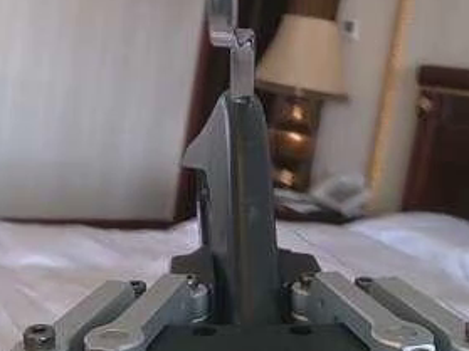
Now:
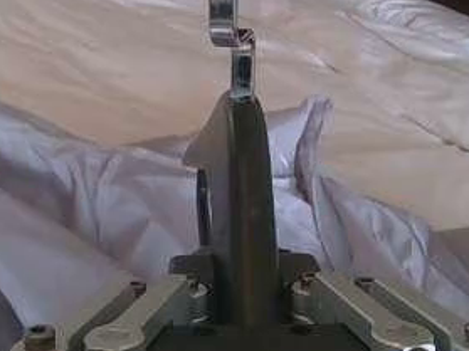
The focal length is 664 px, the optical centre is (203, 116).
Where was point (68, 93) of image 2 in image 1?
out of view
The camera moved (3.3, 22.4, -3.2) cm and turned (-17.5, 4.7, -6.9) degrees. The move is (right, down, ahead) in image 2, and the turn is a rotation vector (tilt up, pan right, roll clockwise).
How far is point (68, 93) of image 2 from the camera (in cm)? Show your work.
Same point in image 1: out of view, so can't triangulate
Depth ≈ 72.8 cm
